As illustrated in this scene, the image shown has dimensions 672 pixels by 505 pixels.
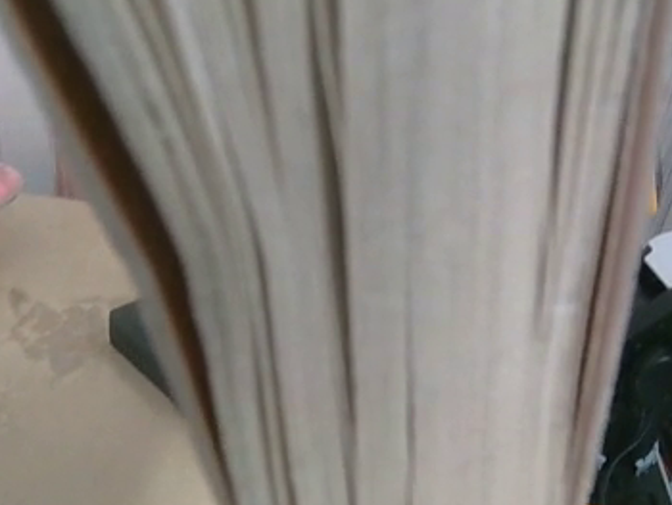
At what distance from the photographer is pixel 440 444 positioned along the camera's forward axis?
0.170ft

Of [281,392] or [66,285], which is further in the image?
[66,285]

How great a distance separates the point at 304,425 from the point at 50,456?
49.4 centimetres

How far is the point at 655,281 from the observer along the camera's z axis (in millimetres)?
446

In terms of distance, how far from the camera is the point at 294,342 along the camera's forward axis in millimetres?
50

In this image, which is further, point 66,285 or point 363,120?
point 66,285

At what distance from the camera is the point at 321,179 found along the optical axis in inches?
1.87

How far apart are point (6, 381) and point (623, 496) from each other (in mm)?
436

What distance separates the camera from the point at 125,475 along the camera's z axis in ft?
1.60

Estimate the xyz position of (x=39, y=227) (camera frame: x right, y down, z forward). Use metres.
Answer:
(-0.270, -0.023, 0.715)

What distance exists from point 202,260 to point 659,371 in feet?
1.45

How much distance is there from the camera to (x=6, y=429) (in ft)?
1.68

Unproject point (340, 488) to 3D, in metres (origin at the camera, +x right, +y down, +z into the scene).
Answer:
(0.000, 0.016, 0.053)

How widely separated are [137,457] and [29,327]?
6.46 inches

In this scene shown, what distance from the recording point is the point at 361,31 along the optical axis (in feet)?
0.15

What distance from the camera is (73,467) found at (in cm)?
49.0

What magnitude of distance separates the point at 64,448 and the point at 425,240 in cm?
50.5

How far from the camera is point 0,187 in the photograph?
2.076ft

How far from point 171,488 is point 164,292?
461mm

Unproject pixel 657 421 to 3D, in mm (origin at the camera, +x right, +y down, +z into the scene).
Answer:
(205, 108, 463)
